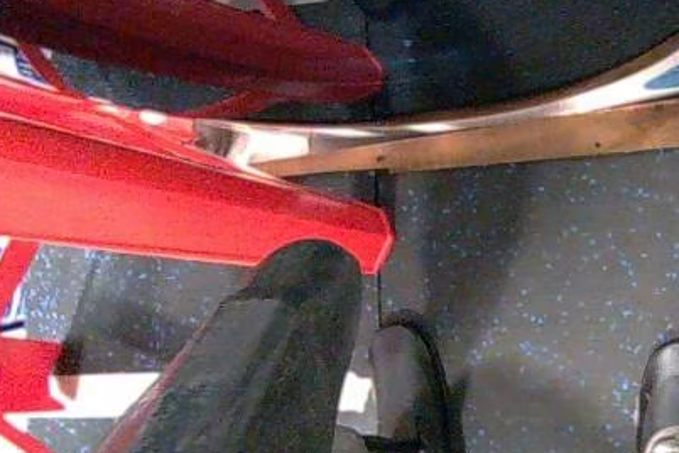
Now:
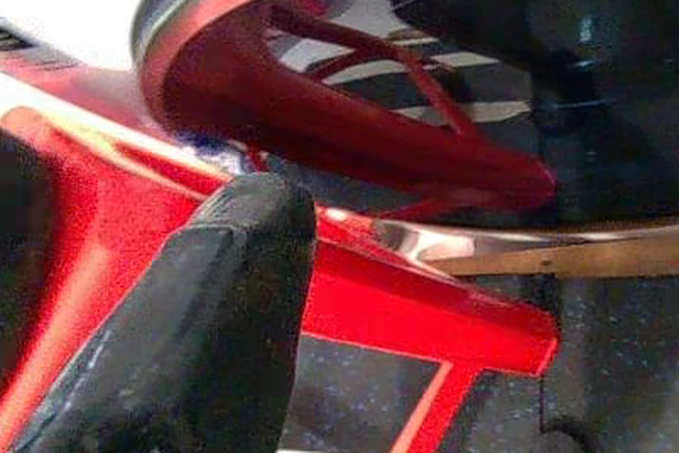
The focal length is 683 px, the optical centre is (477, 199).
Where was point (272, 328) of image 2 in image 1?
on the gripper
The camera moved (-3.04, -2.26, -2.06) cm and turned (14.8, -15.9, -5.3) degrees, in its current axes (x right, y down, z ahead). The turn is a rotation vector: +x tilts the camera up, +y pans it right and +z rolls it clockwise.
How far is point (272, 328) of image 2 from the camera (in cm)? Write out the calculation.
In image 1: it moves with the camera, so can't triangulate
Estimated depth ≈ 7.5 cm
